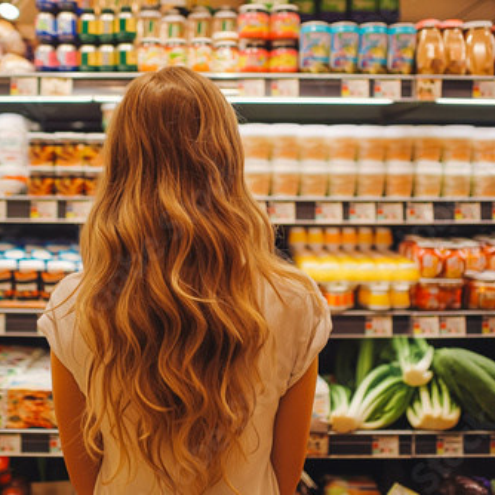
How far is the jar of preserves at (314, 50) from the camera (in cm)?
210.4
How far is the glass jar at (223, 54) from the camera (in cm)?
212.9
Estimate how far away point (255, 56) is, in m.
2.15
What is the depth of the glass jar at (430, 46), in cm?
210.2
